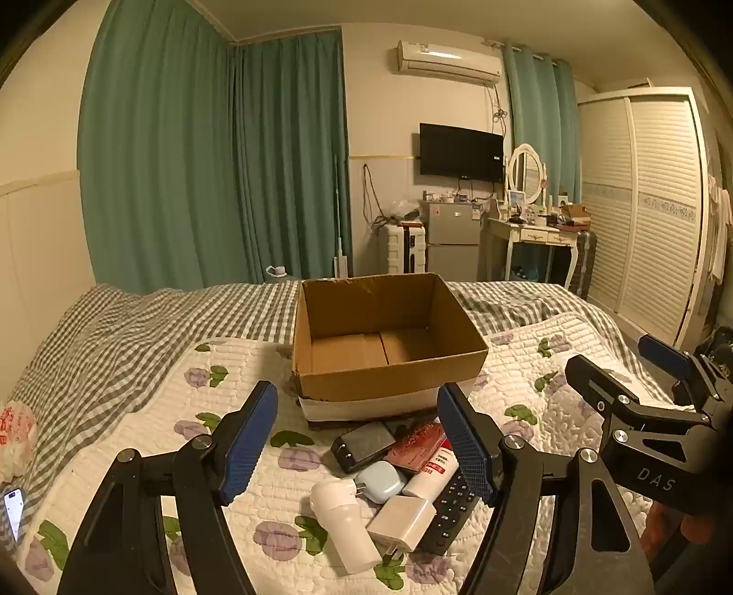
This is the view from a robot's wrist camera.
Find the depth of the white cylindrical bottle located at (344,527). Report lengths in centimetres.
19.9
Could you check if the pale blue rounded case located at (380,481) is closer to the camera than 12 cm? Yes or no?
no
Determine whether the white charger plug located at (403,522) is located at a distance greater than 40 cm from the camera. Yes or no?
no
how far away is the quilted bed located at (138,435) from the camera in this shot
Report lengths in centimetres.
23.6
